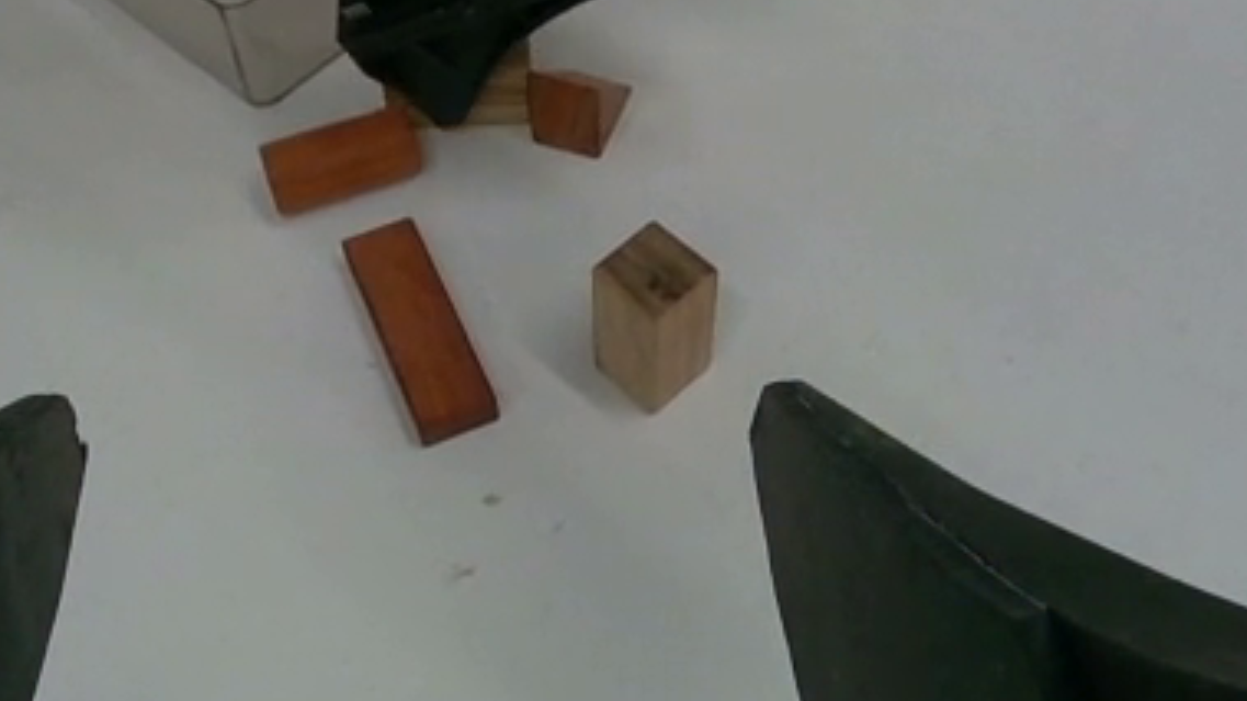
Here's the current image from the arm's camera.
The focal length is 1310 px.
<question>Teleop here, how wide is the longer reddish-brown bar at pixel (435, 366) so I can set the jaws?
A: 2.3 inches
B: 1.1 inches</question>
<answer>B</answer>
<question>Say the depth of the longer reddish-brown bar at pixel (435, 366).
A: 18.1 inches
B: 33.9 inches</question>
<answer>A</answer>
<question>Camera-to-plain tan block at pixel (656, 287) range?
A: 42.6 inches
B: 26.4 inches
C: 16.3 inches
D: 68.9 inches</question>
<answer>C</answer>
